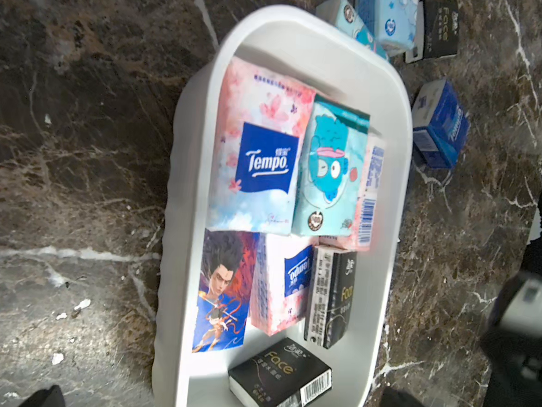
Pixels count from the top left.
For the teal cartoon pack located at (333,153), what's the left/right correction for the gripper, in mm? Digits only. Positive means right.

58

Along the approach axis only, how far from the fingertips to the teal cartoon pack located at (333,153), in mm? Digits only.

109

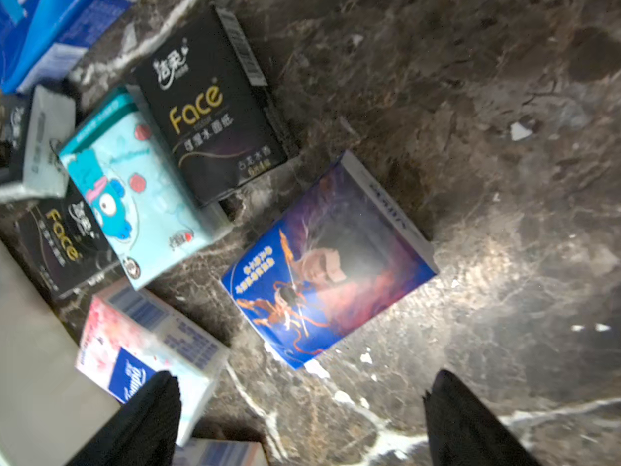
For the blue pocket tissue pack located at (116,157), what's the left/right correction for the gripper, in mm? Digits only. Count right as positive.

-82

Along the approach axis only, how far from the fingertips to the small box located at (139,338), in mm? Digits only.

58

